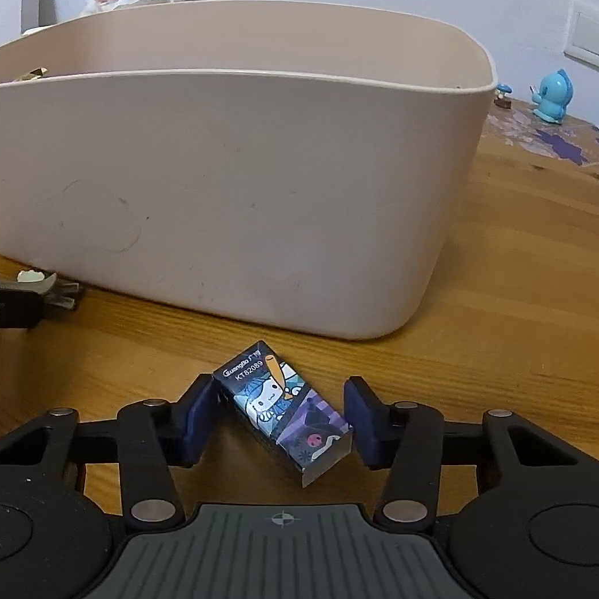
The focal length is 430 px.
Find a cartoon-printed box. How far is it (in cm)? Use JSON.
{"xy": [292, 419], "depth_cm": 12.4}
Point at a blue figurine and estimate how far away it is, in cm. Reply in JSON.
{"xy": [552, 96], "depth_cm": 41.3}
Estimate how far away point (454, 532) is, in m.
0.05
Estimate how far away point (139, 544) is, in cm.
4.8
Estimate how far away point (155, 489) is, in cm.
6.3
